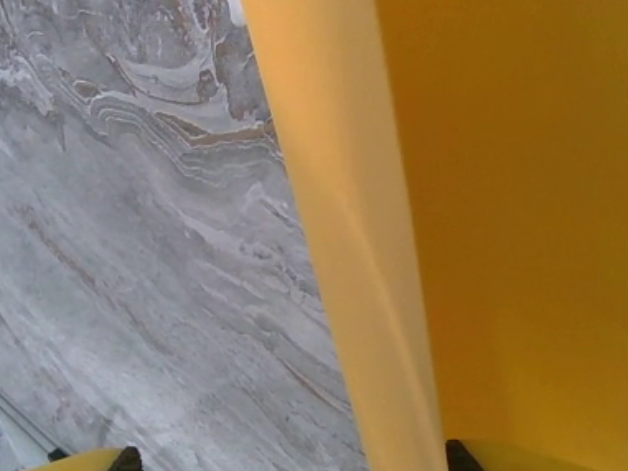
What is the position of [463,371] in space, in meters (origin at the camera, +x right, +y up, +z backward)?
(0.032, -0.029, -0.139)

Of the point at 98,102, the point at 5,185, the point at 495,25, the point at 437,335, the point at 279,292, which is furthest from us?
the point at 5,185

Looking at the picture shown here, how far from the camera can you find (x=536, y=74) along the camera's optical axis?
0.326 feet

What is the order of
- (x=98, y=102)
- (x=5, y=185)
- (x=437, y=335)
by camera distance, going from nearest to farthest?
1. (x=437, y=335)
2. (x=98, y=102)
3. (x=5, y=185)

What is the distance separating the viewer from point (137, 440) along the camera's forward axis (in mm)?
345

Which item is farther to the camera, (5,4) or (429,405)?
(5,4)

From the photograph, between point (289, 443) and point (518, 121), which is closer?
point (518, 121)

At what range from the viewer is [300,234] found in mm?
159

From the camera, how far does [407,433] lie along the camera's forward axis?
162mm

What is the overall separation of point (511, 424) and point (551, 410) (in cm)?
1.1

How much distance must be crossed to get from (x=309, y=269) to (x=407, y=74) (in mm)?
63

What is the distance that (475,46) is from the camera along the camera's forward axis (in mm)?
103

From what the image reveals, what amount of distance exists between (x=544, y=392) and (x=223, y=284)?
103mm

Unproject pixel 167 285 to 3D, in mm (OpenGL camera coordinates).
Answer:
(-52, -18, -227)

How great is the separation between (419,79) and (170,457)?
262mm

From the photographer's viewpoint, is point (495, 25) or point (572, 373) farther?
point (572, 373)

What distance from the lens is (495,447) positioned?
3.43 inches

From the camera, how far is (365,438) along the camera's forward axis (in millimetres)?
180

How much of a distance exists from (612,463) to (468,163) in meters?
0.06

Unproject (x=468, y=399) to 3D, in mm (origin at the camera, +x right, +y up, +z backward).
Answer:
(34, -36, -142)

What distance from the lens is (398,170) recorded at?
0.415 ft

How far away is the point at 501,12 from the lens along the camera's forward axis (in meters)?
0.10
